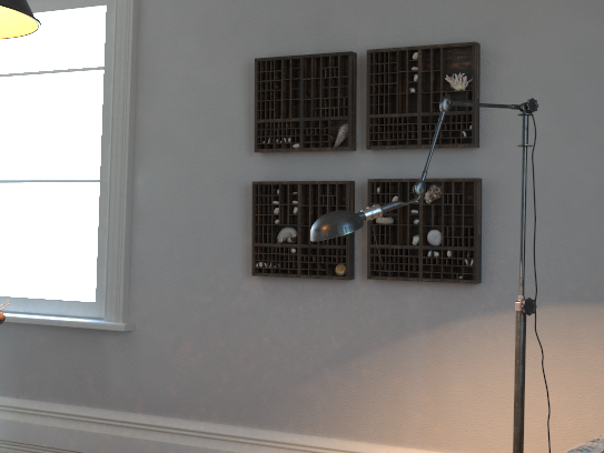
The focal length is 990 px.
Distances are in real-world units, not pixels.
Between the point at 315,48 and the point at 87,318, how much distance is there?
177 cm

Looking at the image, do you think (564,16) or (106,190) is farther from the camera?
(106,190)

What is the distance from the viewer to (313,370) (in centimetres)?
423

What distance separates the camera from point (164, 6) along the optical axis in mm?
4652

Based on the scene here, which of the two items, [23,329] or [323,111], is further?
[23,329]

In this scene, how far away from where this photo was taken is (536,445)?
12.4 feet

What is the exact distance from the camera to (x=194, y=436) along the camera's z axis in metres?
4.47

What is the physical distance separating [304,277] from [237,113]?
822 millimetres

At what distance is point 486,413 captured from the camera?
3869mm

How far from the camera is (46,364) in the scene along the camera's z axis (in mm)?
4909

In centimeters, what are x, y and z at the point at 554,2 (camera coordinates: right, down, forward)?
(97, -87, 380)

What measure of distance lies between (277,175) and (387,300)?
748mm

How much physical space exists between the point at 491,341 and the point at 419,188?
1213mm

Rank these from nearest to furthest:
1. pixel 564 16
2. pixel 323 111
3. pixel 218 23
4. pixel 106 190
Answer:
pixel 564 16 < pixel 323 111 < pixel 218 23 < pixel 106 190

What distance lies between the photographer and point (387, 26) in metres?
4.12

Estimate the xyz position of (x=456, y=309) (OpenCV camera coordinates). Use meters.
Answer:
(0.62, 0.33, 3.94)

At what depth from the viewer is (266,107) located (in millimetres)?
4302

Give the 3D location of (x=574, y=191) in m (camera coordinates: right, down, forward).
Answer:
(1.03, -0.13, 3.74)

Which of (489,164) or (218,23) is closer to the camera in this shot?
(489,164)

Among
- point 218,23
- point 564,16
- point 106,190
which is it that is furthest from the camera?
point 106,190

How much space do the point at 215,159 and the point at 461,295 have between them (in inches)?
51.5

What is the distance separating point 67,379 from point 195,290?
2.85ft

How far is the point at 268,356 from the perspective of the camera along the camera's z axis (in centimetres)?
433
